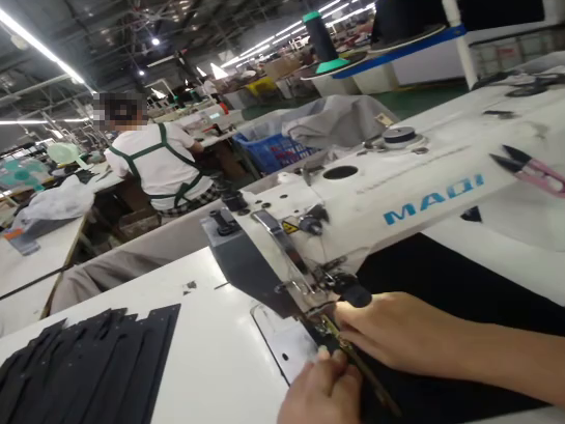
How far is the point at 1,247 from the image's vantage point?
54.39 inches

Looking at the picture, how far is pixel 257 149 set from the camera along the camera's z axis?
155.4 cm

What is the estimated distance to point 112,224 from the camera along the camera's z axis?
6.294 ft

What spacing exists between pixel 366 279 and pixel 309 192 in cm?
25.8

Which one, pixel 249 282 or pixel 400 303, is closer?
pixel 249 282

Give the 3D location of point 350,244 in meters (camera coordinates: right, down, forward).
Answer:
(0.053, 0.033, 0.288)

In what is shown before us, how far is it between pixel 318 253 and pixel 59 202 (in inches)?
54.77

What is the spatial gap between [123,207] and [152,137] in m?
1.219

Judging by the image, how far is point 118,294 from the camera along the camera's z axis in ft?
1.921

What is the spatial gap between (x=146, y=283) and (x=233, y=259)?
41.8cm

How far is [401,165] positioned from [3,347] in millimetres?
771

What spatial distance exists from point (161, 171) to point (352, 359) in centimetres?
129.2

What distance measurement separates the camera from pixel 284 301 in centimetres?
30.8

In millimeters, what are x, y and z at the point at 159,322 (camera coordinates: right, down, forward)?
(-184, 212, 495)

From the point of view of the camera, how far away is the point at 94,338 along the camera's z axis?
492 mm

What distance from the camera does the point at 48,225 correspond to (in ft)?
4.385

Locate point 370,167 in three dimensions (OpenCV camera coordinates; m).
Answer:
(0.073, -0.052, 0.288)

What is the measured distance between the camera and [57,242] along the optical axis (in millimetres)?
1214

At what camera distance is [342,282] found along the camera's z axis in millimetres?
303
